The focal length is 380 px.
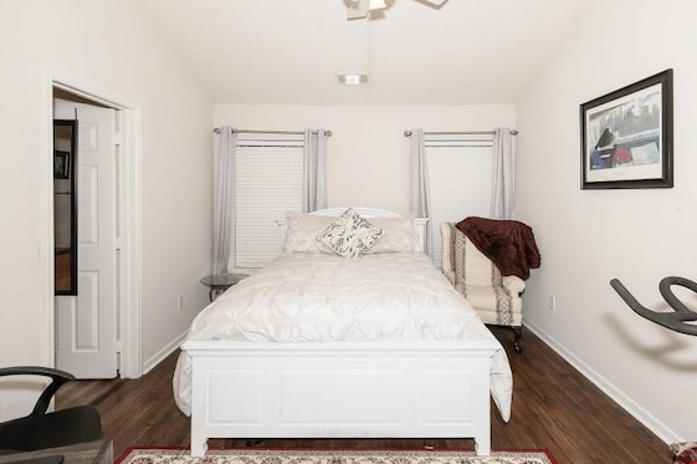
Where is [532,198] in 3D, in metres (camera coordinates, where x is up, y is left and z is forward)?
(0.34, -1.88, 3.75)

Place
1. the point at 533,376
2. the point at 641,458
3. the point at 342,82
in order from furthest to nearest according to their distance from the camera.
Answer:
the point at 342,82, the point at 533,376, the point at 641,458

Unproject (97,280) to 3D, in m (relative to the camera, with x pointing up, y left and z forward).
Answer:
(-0.35, 1.85, 2.87)

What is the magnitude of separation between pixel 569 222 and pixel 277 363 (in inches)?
100

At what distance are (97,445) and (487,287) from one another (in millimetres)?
3131

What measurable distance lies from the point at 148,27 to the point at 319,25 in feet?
4.40

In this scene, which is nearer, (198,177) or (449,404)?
(449,404)

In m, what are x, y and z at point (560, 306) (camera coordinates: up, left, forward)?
(-0.64, -1.83, 3.19)

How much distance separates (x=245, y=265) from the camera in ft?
14.5

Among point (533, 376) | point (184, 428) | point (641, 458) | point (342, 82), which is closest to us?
point (641, 458)

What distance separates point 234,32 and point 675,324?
3.46 m

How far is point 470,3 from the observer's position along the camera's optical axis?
2.78 m

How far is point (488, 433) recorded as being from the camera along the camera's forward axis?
6.40ft

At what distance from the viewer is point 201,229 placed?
4.08 metres

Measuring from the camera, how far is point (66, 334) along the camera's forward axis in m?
2.89

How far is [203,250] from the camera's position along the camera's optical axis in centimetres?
413

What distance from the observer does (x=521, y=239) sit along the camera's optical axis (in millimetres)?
3445

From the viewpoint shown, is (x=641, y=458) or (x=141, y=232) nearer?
(x=641, y=458)

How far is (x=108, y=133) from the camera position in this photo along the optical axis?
2.78 metres

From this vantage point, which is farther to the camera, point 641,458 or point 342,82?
point 342,82

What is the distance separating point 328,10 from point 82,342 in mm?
3143

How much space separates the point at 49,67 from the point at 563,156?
3.61 meters

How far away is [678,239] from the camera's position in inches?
77.6
